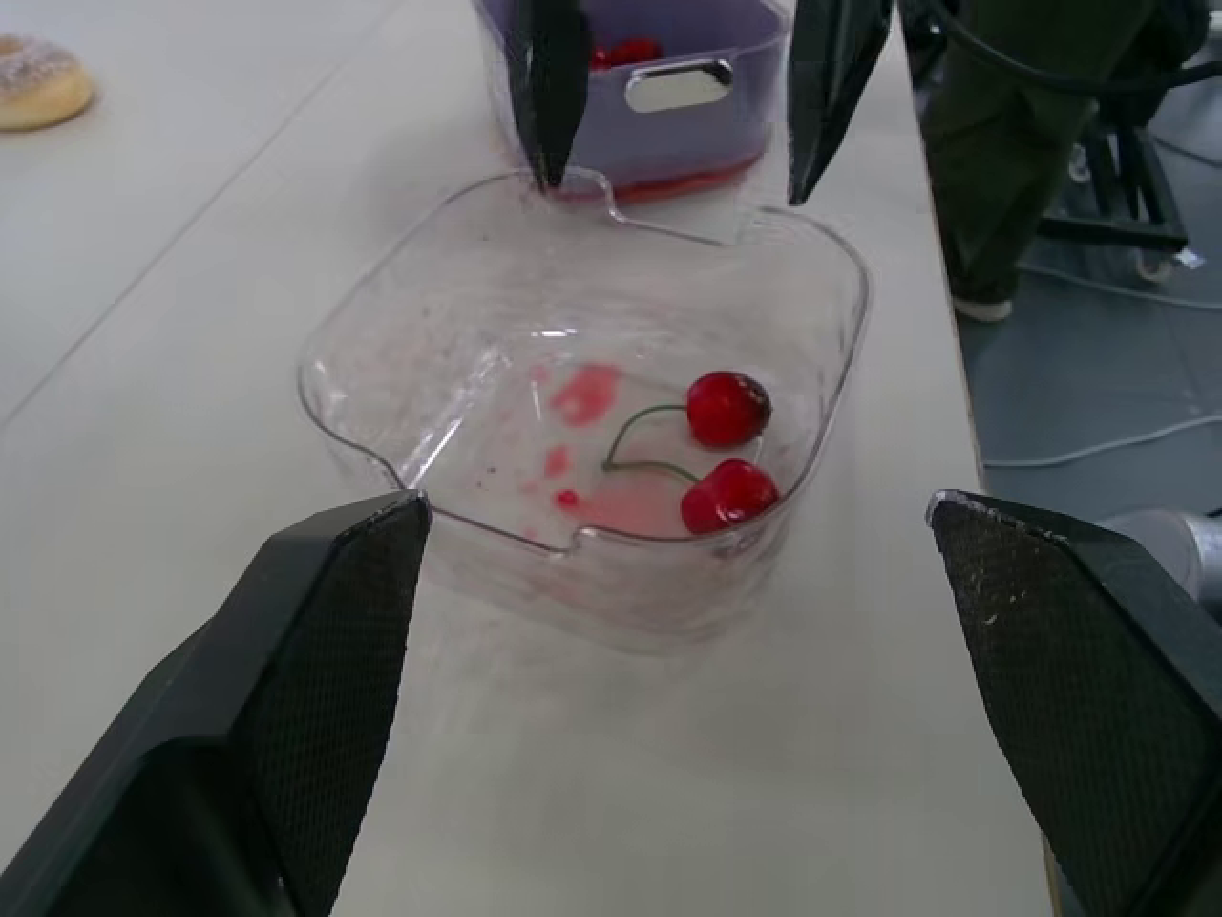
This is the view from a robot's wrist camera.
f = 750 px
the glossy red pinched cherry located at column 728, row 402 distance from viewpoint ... 27.2 centimetres.
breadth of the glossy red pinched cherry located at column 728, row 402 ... 3.0 centimetres.
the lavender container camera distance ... 36.4 centimetres.
